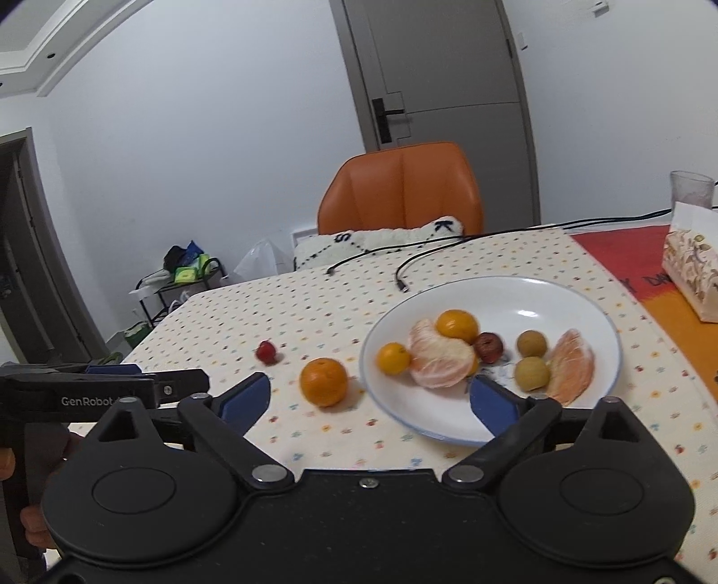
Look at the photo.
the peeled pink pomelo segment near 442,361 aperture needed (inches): 1.7
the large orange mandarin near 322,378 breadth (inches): 1.5
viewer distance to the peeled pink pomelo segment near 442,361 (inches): 9.2
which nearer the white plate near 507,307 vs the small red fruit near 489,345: small red fruit
